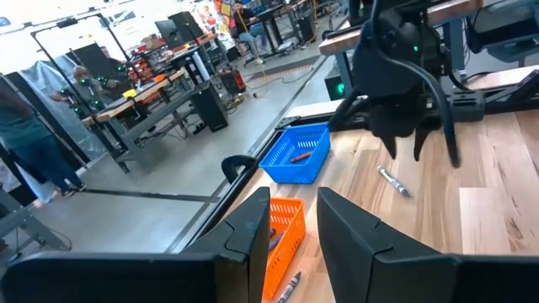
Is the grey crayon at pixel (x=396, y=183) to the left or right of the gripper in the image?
right

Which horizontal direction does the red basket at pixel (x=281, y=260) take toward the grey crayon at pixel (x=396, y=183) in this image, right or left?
right

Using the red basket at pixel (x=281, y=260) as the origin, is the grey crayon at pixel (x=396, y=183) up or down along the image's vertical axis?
up

